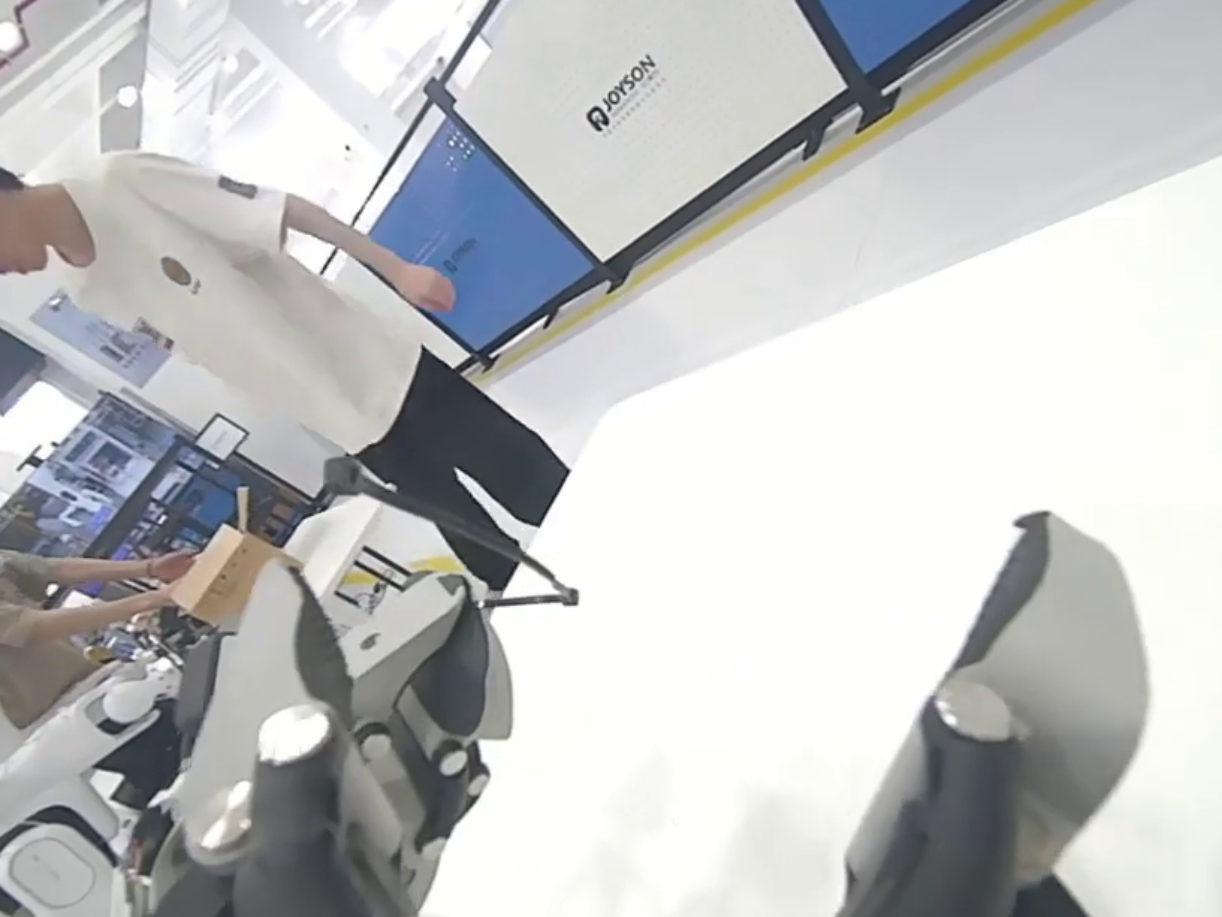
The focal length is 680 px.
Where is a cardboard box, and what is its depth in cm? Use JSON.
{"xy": [219, 584], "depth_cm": 161.7}
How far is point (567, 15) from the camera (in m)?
2.296
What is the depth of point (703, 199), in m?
2.717
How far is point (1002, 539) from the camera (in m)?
0.309
